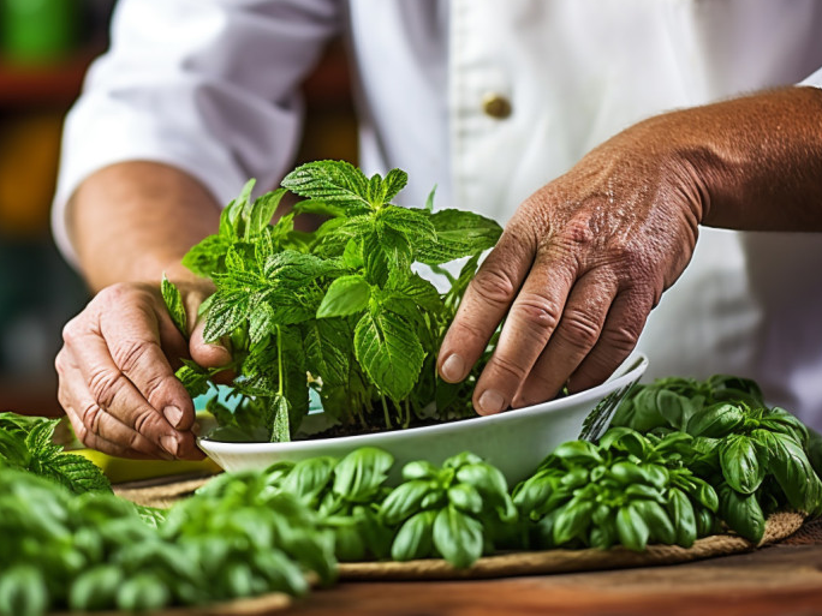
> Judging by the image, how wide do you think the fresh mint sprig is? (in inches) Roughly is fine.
6
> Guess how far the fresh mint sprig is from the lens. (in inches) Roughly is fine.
32
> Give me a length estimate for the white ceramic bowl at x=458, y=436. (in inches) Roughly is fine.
8
